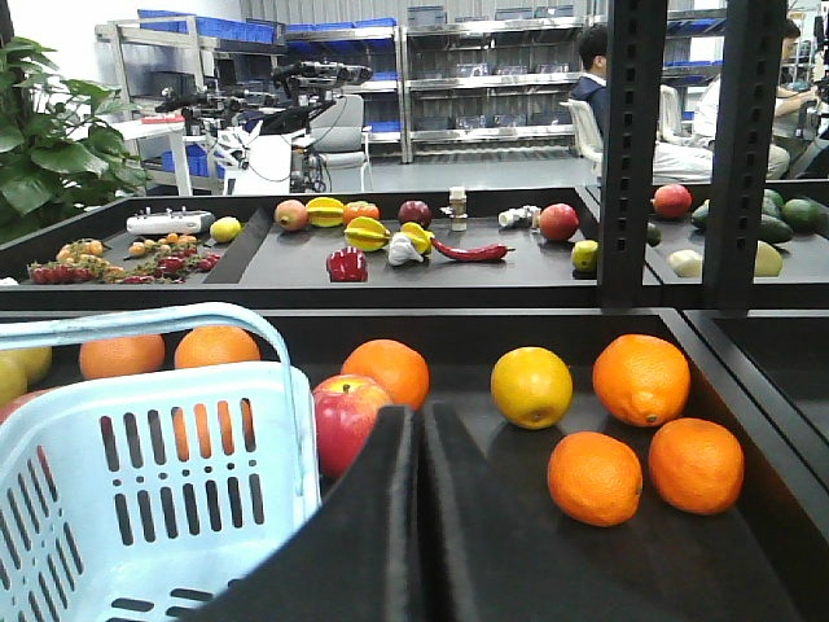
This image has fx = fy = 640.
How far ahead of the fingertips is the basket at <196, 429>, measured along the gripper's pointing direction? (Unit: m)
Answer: 0.315m.
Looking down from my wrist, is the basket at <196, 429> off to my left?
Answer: Yes.
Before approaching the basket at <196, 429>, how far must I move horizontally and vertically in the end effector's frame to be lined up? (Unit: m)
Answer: Left 0.157m / down 0.199m.
